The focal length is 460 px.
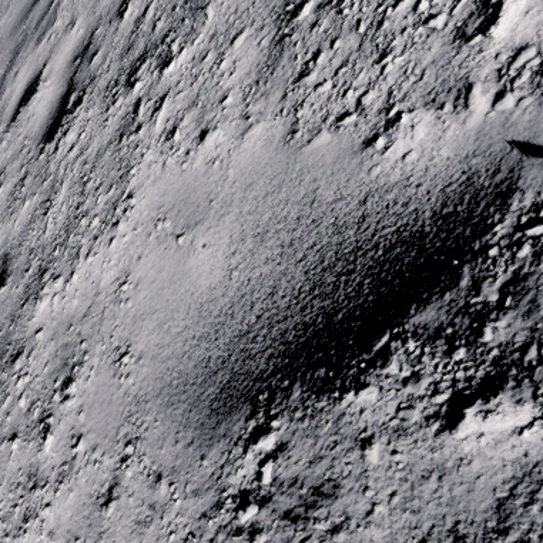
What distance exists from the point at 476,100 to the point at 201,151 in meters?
1.15

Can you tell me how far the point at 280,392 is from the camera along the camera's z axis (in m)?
1.41

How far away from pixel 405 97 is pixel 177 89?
1.35 meters

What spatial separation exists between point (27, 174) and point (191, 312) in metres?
2.50

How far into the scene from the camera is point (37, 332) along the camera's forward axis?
249 centimetres

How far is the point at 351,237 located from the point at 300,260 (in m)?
0.19

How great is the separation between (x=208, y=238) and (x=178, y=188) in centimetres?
40

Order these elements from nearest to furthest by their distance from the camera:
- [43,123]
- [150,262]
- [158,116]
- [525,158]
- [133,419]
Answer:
[525,158] → [133,419] → [150,262] → [158,116] → [43,123]

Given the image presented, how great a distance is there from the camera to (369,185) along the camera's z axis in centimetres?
151

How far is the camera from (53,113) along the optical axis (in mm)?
3542

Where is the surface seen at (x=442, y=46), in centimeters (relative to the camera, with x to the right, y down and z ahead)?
(51, -68, 155)

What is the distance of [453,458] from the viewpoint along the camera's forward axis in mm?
1080

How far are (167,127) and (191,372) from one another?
1357mm

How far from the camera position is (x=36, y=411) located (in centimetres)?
221

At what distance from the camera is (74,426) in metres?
1.97

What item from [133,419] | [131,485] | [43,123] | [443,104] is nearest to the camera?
[443,104]

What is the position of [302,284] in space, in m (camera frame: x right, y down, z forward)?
(0.09, 0.05, 1.51)

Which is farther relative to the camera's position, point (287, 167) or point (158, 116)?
point (158, 116)

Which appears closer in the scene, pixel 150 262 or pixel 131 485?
pixel 131 485

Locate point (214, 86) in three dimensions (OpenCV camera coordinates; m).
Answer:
(-0.29, -0.87, 2.25)

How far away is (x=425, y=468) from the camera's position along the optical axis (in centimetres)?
110

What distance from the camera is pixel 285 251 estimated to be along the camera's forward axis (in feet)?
5.28
